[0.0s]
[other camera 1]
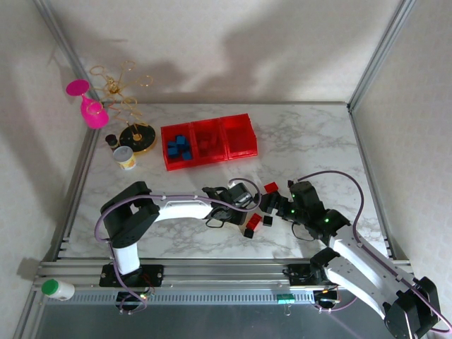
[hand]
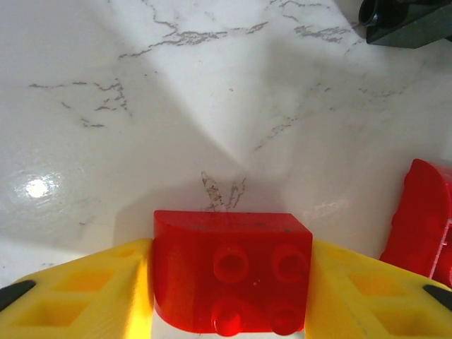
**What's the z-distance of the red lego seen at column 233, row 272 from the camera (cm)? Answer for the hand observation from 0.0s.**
7.7cm

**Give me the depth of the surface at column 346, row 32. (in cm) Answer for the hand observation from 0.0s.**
9.2cm

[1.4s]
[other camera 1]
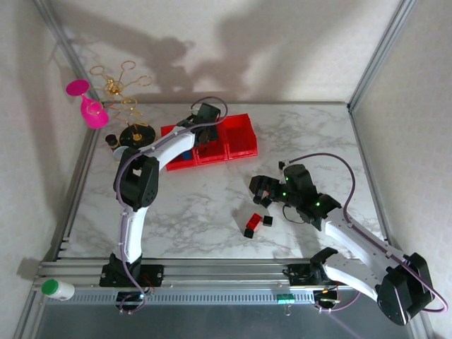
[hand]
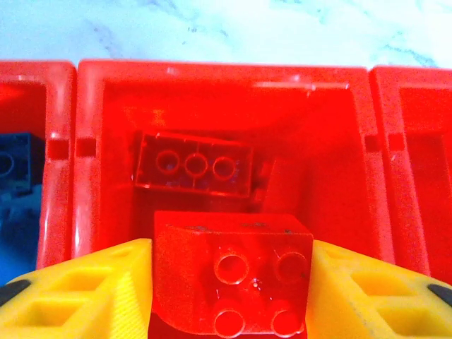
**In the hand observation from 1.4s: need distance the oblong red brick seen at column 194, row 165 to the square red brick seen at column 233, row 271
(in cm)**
8.8cm

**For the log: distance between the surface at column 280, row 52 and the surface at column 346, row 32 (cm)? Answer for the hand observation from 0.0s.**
2.4cm

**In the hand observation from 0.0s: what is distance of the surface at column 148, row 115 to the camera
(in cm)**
8.8cm

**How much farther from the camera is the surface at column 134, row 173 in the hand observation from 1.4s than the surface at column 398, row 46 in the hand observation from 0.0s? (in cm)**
5.7cm

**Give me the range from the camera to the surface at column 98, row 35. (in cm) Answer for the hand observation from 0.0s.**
8.3cm

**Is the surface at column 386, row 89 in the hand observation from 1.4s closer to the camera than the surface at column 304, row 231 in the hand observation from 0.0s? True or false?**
false

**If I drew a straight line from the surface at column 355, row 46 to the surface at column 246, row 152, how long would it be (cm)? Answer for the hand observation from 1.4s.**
13.3cm

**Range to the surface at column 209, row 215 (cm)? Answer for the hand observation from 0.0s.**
9.1cm

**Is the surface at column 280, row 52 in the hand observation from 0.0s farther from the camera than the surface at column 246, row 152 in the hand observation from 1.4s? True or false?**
false

